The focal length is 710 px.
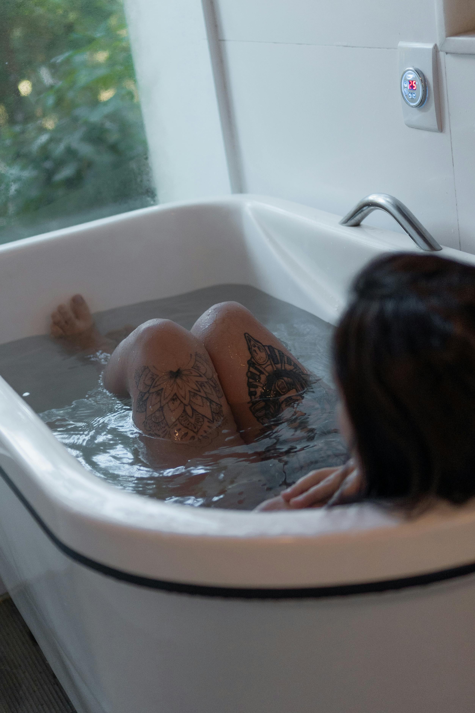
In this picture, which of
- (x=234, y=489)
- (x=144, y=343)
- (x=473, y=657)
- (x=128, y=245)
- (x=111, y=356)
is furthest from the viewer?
(x=128, y=245)

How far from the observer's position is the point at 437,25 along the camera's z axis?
1.28 meters

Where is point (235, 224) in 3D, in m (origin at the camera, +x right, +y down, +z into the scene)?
(-0.01, -0.37, 2.00)

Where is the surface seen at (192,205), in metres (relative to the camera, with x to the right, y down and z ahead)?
(-0.13, -0.44, 2.04)

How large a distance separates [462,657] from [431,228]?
97cm

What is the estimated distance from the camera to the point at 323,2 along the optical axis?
5.19 ft

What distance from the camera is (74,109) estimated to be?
2.29 meters

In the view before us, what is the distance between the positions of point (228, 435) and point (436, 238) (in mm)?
634

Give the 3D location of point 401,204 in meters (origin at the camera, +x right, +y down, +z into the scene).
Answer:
(0.32, -0.30, 1.40)

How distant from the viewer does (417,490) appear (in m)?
0.66

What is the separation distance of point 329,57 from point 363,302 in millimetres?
1169

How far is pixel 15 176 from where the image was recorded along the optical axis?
2264 millimetres

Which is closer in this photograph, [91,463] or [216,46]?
[91,463]

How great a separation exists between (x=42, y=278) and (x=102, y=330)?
22cm

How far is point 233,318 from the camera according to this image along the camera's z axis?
1.35 m

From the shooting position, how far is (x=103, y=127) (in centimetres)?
236

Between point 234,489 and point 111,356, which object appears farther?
point 111,356

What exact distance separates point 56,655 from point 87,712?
4.3 inches

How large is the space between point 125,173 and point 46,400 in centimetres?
117

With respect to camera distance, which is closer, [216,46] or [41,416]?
[41,416]

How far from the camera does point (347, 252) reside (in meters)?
1.58

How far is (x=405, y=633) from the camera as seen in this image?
0.69 metres

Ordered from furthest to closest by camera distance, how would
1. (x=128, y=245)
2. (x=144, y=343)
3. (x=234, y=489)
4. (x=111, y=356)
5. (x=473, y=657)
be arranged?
(x=128, y=245) > (x=111, y=356) > (x=144, y=343) > (x=234, y=489) > (x=473, y=657)
